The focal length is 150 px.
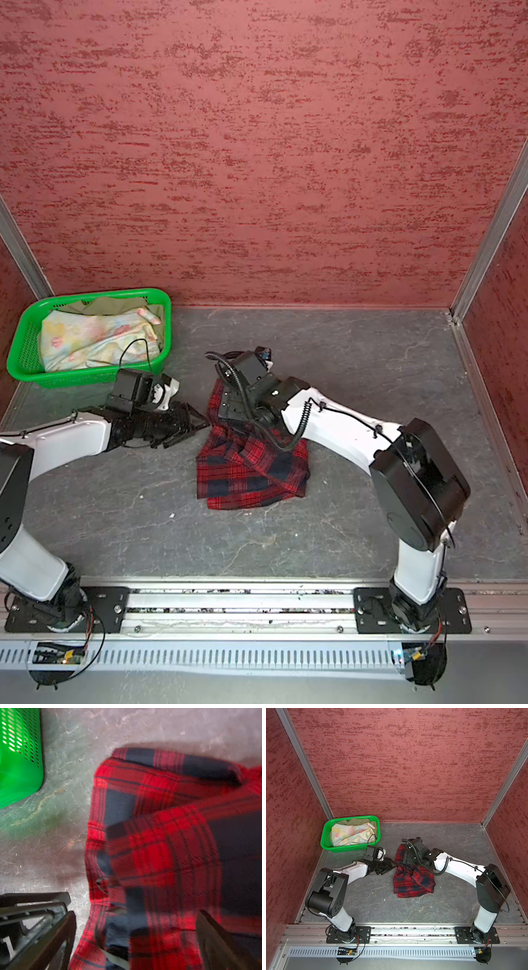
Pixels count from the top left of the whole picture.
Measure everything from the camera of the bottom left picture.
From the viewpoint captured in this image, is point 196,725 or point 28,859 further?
point 28,859

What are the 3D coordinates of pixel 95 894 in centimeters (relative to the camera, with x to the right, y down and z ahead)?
(-4.7, 7.0, 20.1)

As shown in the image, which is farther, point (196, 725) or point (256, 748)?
point (196, 725)

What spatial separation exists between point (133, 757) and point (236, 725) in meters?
0.123

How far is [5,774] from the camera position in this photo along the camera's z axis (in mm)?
226

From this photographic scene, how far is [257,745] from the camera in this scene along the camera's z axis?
0.156 metres

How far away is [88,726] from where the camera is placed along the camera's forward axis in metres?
0.258

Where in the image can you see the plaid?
[210,844]

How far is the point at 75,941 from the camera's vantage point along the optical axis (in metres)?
0.245

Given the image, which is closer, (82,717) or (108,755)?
(108,755)

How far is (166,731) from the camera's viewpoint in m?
0.199

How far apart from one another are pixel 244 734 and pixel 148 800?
0.425ft

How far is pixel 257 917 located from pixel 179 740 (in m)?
0.197

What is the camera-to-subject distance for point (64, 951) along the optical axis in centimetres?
8.7

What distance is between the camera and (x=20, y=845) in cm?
32.0

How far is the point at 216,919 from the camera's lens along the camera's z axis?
113mm

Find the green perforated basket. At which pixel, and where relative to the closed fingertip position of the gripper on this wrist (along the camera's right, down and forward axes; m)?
(17, 775), offset (-0.188, -0.146, 0.150)

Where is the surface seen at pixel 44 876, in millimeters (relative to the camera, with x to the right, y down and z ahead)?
(-165, 67, 285)
